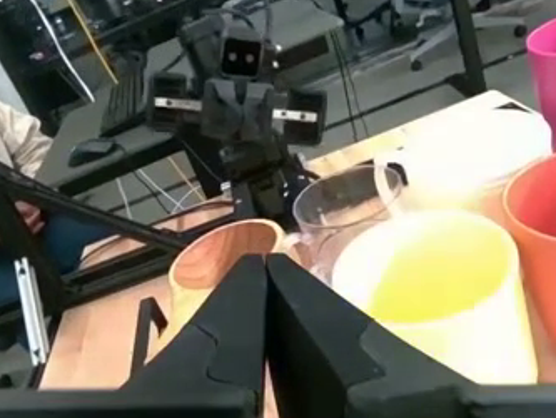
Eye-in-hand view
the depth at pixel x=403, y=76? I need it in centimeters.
Roughly 356.4 cm

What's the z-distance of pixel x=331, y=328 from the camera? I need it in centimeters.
Roughly 7.5 cm

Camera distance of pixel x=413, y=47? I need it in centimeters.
Roughly 375.7 cm

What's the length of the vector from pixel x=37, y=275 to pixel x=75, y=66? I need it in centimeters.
Roughly 305.4 cm

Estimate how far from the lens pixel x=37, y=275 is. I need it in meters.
Roughly 0.797 m

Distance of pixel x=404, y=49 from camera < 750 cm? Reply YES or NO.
YES

